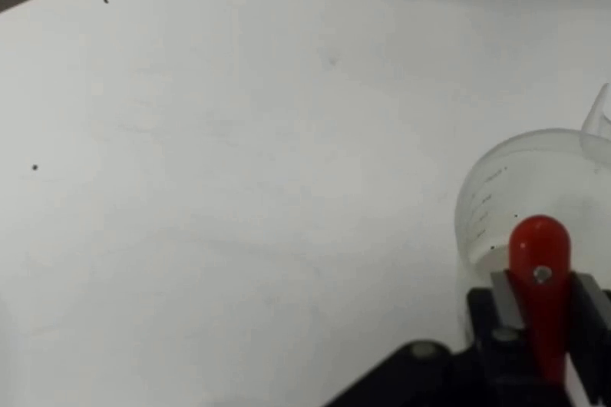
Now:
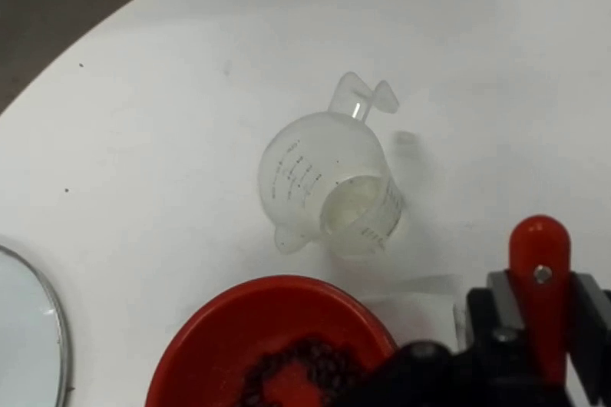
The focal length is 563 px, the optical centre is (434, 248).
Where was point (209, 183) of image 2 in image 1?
[279, 205]
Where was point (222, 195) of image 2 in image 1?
[297, 228]
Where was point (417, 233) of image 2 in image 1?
hidden
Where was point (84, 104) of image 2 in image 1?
[97, 53]
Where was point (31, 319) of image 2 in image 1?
out of view
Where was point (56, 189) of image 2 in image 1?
[13, 162]
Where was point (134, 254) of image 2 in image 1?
[128, 292]
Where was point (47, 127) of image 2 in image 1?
[24, 70]
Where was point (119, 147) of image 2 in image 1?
[139, 124]
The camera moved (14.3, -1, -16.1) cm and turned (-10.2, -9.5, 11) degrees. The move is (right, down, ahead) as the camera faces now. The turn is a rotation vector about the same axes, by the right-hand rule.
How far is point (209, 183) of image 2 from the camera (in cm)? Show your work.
Match in image 1: (279, 205)
Lens distortion: small
With the camera's turn undone = (279, 205) rotated by (10.2, 9.5, -11) degrees = (358, 127)
Disparity in x = 358 - 209 = 149 px
Pixels from centre = 358 - 434 = -76 px
Depth = (focal length * move right - pixels from centre * move ahead) / disparity = (563 * 14.3 - (-76) * (-16.1)) / 149 = (8050.9 - 1223.6) / 149 = 6827.3 / 149 = 45.8 cm
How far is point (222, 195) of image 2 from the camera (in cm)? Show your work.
Match in image 1: (297, 228)
Lens distortion: small
With the camera's turn undone = (297, 228) rotated by (10.2, 9.5, -11) degrees = (380, 146)
Disparity in x = 380 - 222 = 158 px
Pixels from centre = 380 - 434 = -54 px
Depth = (focal length * move right - pixels from centre * move ahead) / disparity = (563 * 14.3 - (-54) * (-16.1)) / 158 = (8050.9 - 869.4) / 158 = 7181.5 / 158 = 45.5 cm
